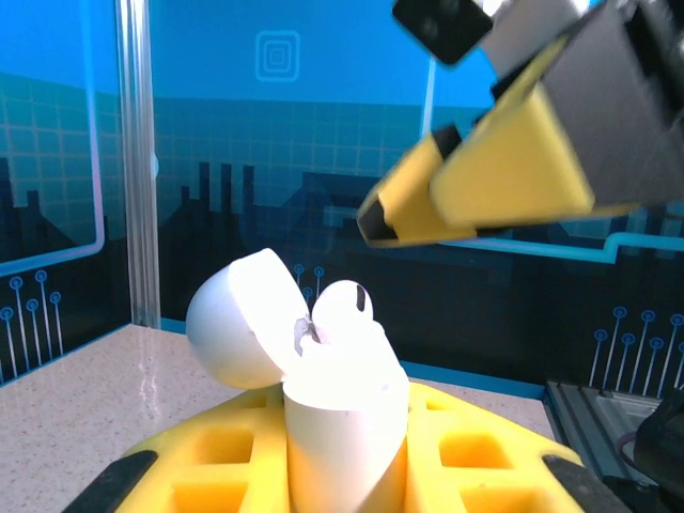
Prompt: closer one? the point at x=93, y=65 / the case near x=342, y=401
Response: case near x=342, y=401

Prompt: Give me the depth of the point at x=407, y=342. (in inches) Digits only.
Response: 27.5

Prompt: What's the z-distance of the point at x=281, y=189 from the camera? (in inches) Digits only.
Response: 27.7

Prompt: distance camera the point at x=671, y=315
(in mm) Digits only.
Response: 586

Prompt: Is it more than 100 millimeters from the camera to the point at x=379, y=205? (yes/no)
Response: Yes.

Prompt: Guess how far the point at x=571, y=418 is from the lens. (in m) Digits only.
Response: 0.551

